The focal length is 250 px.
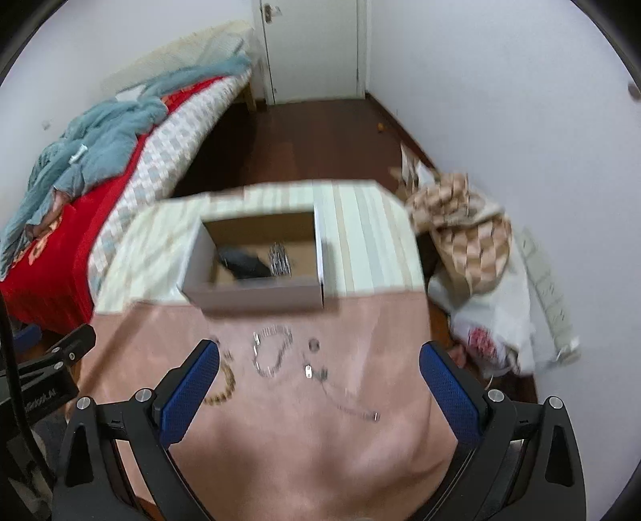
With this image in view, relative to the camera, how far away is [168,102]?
94.6 cm

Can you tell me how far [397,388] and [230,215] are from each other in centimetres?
31.9

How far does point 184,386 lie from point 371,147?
155.6cm

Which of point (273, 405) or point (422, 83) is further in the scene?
point (422, 83)

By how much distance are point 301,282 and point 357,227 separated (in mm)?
174

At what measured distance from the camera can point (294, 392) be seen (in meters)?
0.265

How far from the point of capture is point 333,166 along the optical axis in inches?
49.24

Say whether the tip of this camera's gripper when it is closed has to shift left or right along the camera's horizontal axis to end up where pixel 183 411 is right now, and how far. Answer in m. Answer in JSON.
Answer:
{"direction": "left", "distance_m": 0.049}

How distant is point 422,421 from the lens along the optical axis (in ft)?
0.771

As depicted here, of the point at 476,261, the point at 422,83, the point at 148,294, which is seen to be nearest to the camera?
the point at 148,294

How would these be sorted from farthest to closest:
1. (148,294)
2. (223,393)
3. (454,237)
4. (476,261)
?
1. (454,237)
2. (476,261)
3. (148,294)
4. (223,393)

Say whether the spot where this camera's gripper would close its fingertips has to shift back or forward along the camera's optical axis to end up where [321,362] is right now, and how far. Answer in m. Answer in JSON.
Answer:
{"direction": "forward", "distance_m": 0.155}

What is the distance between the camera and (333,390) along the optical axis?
10.43 inches

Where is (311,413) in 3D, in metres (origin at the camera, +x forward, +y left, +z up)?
(0.251, 0.009, -0.162)

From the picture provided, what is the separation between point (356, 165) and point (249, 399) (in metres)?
1.267

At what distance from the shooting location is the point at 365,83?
5.867ft

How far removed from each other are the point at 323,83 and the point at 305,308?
228.0 cm

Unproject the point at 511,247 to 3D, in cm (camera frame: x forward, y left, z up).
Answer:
(61.2, -61.3, 7.8)

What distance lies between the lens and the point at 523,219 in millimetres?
577

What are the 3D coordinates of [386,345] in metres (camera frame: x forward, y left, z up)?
(0.292, -0.084, -0.092)

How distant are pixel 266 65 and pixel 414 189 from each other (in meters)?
1.840

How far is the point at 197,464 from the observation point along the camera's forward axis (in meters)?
0.207

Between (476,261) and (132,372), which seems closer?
(132,372)

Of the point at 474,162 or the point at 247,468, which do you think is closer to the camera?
the point at 247,468

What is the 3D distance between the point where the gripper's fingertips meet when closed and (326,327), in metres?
0.183

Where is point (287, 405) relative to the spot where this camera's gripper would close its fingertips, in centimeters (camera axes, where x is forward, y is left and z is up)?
(12.7, 3.8, -11.9)

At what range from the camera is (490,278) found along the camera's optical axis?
1.853 feet
